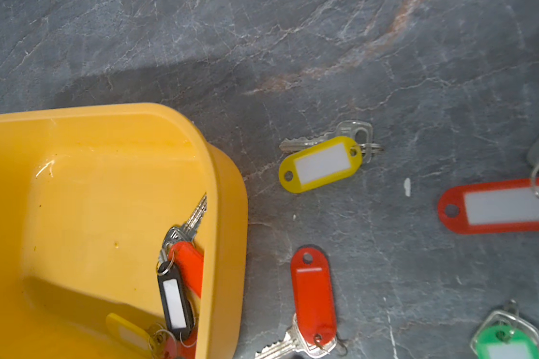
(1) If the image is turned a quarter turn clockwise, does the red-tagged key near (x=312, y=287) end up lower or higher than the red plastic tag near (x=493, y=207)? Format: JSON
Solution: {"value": "higher"}
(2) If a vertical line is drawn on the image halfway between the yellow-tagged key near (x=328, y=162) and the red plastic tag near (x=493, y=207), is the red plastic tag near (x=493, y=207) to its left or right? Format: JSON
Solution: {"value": "right"}
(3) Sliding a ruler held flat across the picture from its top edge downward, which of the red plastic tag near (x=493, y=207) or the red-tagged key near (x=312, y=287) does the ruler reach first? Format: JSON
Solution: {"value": "the red plastic tag"}
